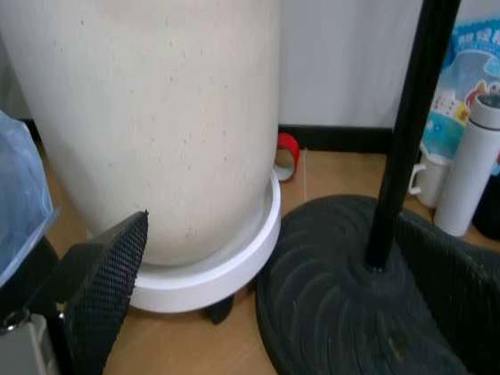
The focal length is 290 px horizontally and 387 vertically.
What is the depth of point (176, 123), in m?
0.334
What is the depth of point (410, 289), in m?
0.479
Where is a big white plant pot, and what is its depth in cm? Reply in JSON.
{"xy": [151, 93], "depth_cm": 31.3}
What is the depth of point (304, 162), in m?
0.841
